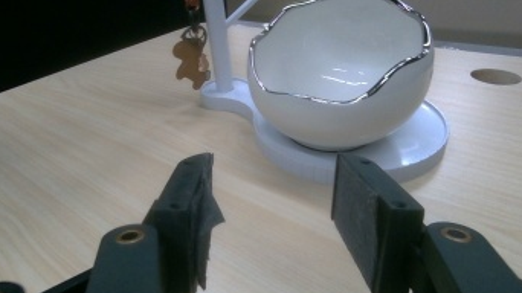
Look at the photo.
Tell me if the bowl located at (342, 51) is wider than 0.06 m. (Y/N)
Y
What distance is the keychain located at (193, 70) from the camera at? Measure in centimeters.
Its depth is about 37.9 cm.
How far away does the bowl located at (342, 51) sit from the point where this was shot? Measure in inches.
About 11.4 in from the camera.
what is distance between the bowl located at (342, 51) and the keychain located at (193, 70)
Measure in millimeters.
Looks like 170 mm.
